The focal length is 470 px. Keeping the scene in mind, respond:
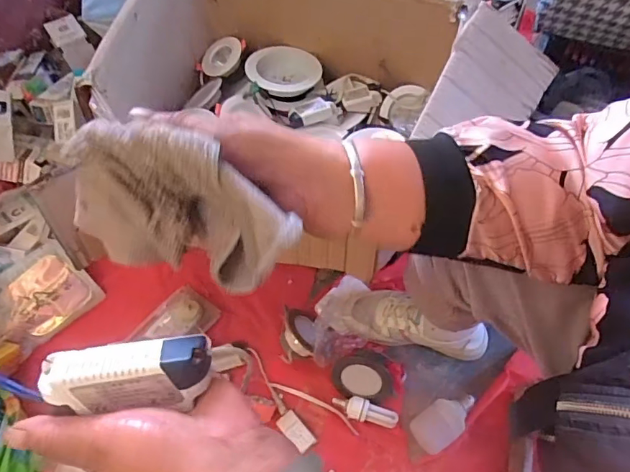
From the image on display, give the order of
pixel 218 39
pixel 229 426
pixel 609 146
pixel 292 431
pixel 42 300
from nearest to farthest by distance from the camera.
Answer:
pixel 229 426, pixel 609 146, pixel 292 431, pixel 42 300, pixel 218 39

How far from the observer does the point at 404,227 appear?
302 mm

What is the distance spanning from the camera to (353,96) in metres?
0.85

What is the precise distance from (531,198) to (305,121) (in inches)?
23.53

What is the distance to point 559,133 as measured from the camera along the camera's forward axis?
313mm

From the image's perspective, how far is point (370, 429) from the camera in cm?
73.0

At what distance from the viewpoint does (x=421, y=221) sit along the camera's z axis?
30.1cm

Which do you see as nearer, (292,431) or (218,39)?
(292,431)

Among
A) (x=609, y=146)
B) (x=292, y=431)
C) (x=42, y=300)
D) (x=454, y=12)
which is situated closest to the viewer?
(x=609, y=146)

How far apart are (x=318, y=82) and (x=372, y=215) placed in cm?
65.2

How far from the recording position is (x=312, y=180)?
0.935 ft

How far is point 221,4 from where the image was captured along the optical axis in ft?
2.80

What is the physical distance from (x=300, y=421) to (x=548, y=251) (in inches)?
21.46

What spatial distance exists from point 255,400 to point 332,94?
55.3 centimetres

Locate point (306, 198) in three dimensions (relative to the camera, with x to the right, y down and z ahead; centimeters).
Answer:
(-0.5, -2.3, 28.8)

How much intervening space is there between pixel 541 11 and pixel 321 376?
681mm

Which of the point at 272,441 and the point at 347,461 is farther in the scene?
the point at 347,461

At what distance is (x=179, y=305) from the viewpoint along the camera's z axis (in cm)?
82.5

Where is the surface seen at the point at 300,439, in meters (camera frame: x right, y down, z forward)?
(-0.021, 0.314, 0.723)

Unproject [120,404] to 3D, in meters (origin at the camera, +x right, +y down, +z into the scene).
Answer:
(-0.104, 0.090, 0.256)

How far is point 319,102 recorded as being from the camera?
0.85m

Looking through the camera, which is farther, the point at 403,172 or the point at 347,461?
the point at 347,461

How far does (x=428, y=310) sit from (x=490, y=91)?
312 millimetres
